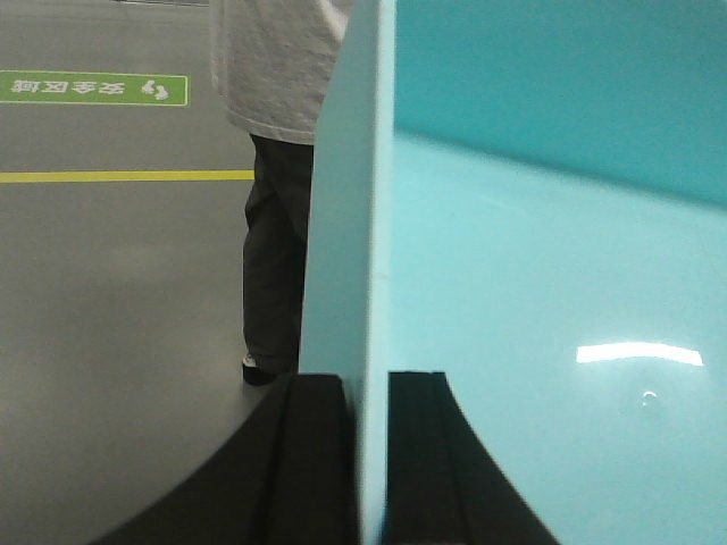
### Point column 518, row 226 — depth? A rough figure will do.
~0.25 m

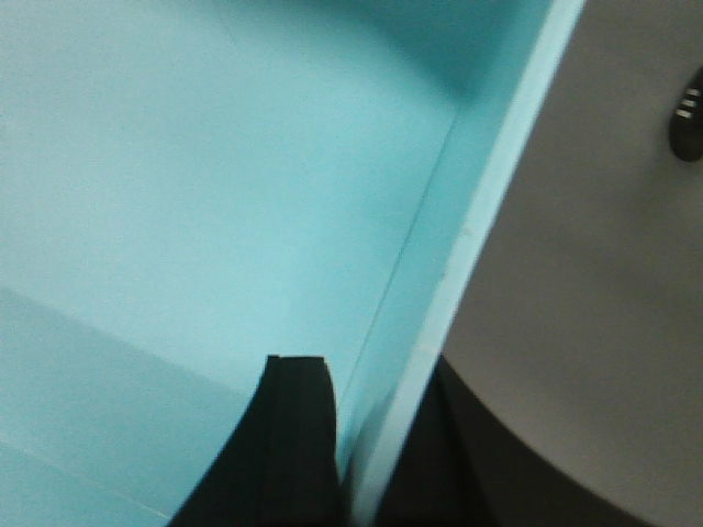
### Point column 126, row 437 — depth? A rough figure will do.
~0.20 m

